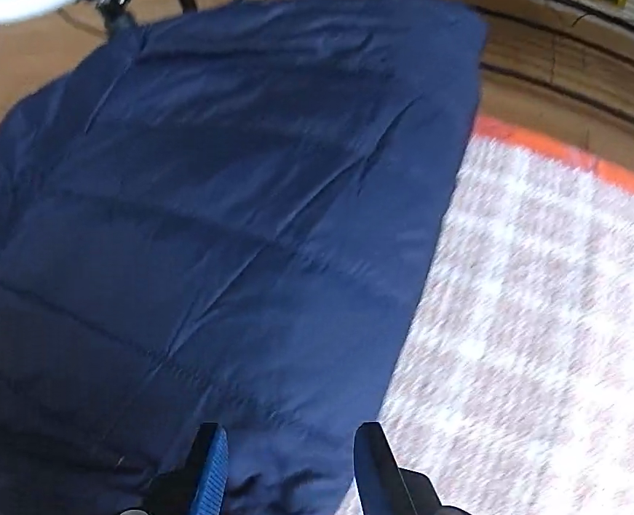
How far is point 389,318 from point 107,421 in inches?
5.53

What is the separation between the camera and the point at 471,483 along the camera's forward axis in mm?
184

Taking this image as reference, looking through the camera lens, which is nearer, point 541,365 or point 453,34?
point 541,365

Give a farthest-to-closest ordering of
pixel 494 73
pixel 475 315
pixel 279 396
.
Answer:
pixel 494 73 → pixel 475 315 → pixel 279 396

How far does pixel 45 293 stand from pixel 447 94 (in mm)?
266

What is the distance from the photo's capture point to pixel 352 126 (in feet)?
0.783

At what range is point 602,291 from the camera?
0.223 meters

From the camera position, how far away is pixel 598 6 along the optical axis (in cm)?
53.7

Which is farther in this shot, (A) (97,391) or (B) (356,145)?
(B) (356,145)

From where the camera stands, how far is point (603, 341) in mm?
209

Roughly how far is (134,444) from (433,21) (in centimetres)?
30.9

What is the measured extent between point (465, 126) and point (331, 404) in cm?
18.7

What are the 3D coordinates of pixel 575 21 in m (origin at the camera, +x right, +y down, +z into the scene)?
(0.610, -0.581, 0.812)

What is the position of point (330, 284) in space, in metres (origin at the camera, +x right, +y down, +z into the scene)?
(0.006, 0.013, 0.208)

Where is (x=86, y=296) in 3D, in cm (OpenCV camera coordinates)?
(-12.0, 1.8, 20.9)

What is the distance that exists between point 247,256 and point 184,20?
188mm

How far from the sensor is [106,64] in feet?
0.911

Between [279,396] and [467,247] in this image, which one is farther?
[467,247]

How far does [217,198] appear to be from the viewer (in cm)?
22.6

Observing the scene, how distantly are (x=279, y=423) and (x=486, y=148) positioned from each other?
8.82 inches

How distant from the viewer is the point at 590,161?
0.884ft

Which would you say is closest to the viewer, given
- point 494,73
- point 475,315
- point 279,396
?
point 279,396

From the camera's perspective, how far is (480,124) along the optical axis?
295 mm
